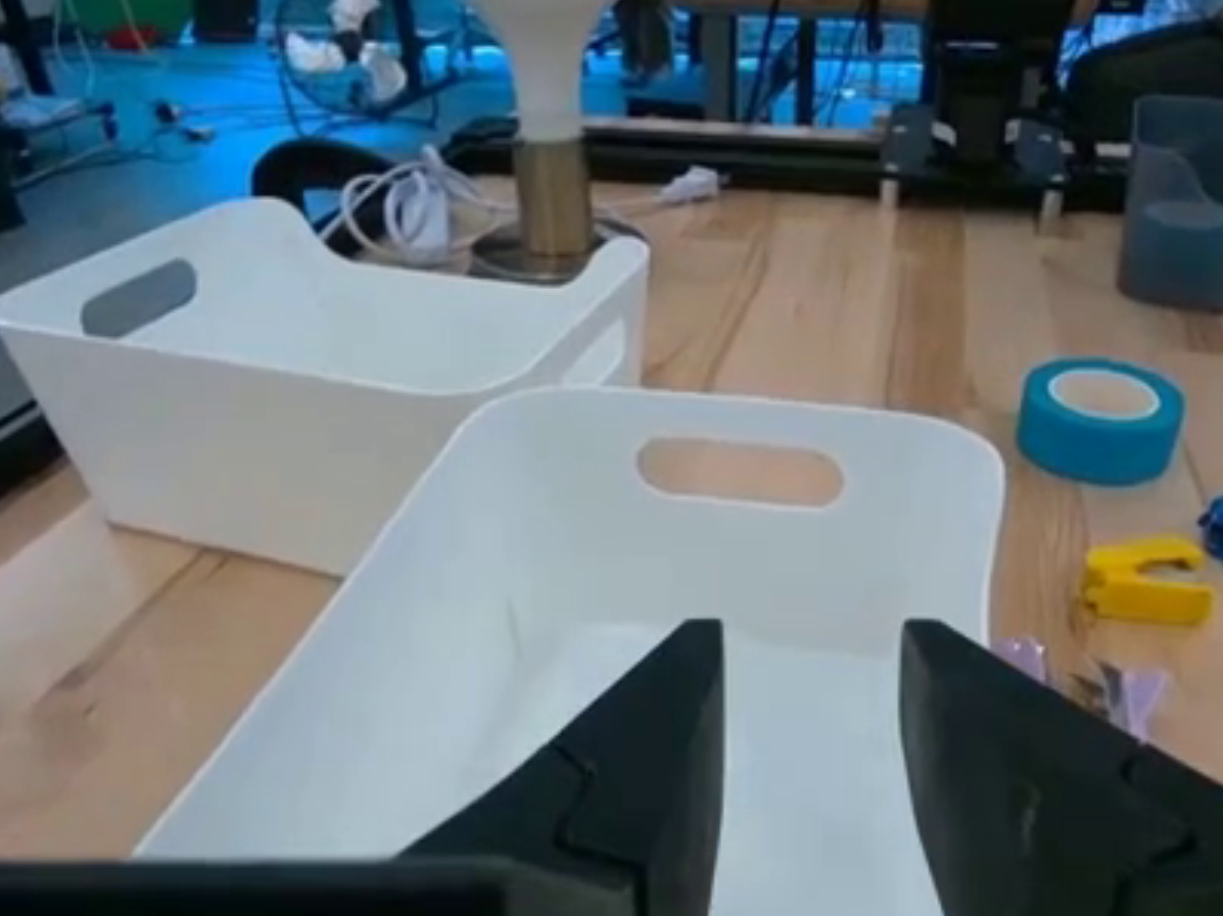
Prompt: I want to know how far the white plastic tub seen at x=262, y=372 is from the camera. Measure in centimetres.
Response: ~28.3 centimetres

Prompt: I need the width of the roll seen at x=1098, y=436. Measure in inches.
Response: ~2.3 inches

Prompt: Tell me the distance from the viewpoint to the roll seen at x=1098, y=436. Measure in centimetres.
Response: ~37.8 centimetres

